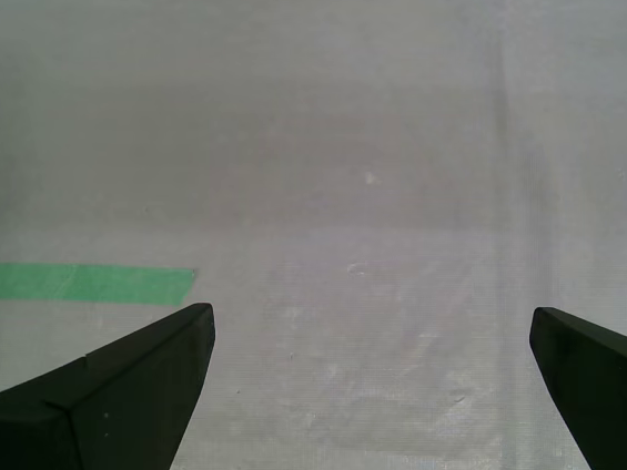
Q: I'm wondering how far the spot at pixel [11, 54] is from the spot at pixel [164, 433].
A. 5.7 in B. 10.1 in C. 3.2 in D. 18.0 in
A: B
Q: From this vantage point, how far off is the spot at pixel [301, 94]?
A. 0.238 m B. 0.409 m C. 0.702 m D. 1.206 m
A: A
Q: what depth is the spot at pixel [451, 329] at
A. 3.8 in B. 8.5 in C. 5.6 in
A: B
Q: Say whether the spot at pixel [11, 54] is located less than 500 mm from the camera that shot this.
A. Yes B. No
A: A
